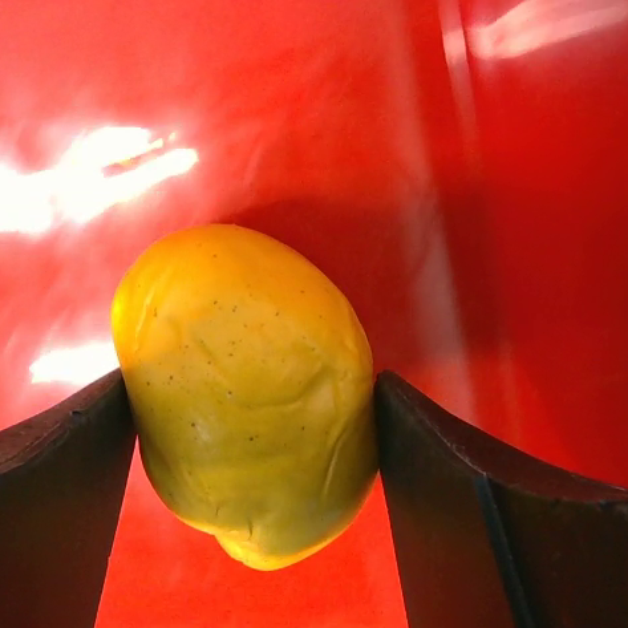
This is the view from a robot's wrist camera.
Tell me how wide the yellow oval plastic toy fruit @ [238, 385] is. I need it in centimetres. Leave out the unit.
5.7
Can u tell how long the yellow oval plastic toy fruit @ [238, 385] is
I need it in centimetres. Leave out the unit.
8.5
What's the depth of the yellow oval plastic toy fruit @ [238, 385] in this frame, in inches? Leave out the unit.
4.4
